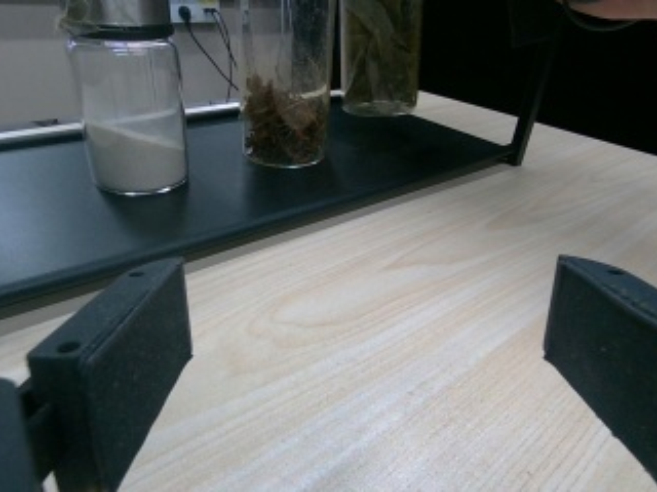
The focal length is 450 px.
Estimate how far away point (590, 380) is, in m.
0.087
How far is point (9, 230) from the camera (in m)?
0.225
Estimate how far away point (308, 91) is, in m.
0.298
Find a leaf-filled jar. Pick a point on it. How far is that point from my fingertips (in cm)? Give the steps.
Where the fingertips would meet: pixel (372, 271), depth ≈ 11.2 cm
Leaf-filled jar: pixel (380, 56), depth ≈ 34.4 cm
Ahead = object depth − fingertip depth = 34.4 − 11.2 = 23.2 cm
Right of the fingertips ≈ 2.9 cm
Down from the fingertips ≈ -15.4 cm
Total distance = √(ahead² + right² + down²) = √(23.2² + 2.9² + (-15.4)²) = 28.0 cm
